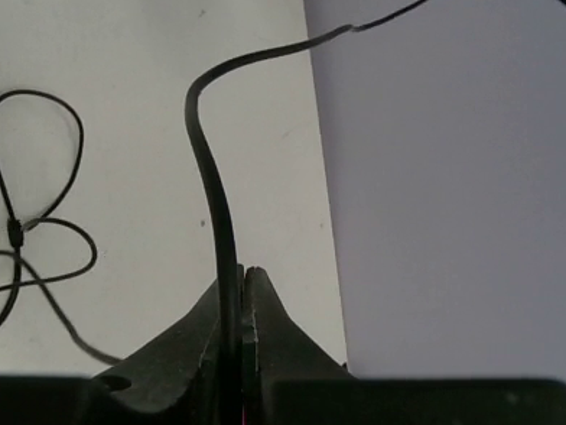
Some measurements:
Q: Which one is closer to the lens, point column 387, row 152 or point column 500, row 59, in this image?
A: point column 500, row 59
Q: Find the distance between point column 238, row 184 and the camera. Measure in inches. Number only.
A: 24.3
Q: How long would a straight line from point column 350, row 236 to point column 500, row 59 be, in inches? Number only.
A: 11.3
